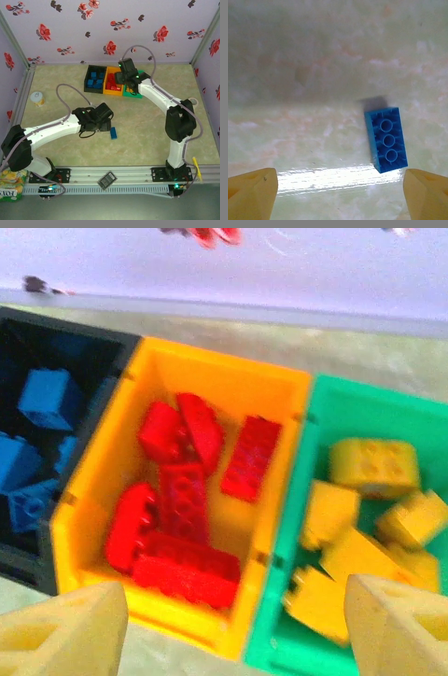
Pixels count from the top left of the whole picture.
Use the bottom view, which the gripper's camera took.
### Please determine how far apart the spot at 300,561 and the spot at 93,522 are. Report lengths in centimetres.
I'd say 14.3 cm.

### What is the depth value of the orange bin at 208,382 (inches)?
10.4 in from the camera.

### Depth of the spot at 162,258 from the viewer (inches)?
Maybe 13.8 in.

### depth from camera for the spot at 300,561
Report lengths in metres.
Estimated at 0.257 m.

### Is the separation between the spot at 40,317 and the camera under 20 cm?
No.

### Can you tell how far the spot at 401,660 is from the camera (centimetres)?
I'd estimate 6.4 cm.

